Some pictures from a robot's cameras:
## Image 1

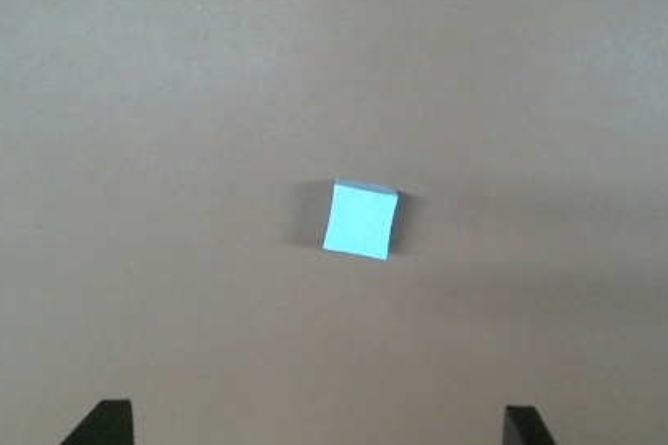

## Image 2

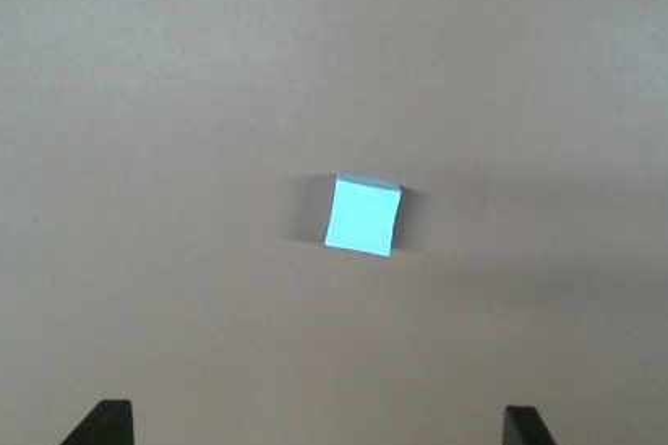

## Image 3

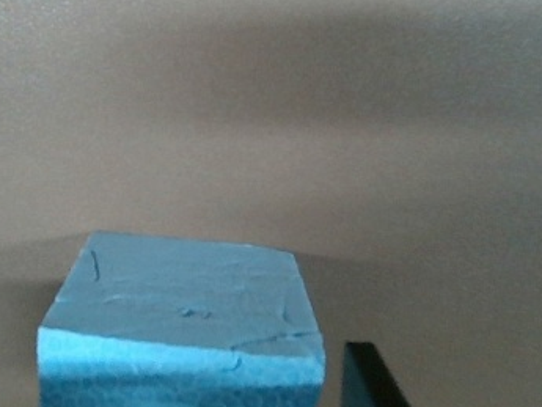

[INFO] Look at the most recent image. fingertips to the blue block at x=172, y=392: 0.052 m
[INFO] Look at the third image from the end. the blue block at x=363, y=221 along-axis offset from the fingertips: 0.409 m
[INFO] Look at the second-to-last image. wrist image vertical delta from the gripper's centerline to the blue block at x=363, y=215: Up 0.017 m
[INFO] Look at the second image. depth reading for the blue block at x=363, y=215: 0.560 m
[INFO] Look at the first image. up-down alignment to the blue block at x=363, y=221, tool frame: Up 0.010 m
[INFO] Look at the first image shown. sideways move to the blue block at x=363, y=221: Right 0.015 m
